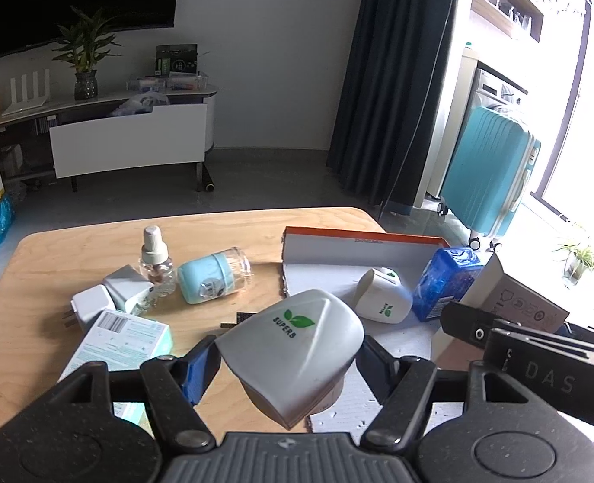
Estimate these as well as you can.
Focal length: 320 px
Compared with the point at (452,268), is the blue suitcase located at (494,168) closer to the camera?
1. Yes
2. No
2. No
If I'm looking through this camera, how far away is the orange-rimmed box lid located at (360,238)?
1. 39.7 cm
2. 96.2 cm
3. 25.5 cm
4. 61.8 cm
1. 39.7 cm
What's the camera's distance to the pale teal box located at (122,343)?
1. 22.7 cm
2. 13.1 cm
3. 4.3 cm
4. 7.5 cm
1. 22.7 cm
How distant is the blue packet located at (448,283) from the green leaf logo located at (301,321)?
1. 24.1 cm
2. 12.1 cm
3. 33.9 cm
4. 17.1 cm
1. 24.1 cm
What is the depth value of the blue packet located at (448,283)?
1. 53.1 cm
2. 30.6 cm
2. 30.6 cm
